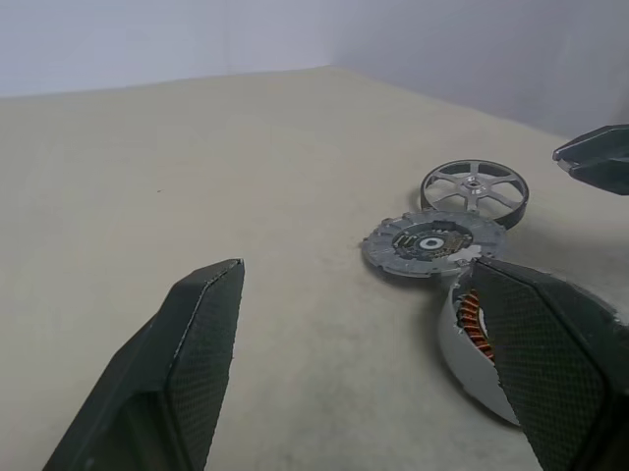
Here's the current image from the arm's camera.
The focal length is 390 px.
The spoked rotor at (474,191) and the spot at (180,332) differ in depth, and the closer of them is the spot at (180,332).
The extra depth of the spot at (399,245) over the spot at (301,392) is 0.079 meters.
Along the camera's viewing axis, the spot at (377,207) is 0.321 meters out.
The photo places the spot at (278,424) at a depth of 0.161 meters.
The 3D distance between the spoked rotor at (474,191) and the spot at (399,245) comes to 0.094 meters.
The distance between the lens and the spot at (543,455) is 0.070 meters.
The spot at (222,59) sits 0.633 meters from the camera.
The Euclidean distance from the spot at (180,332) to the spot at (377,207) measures 0.269 meters.
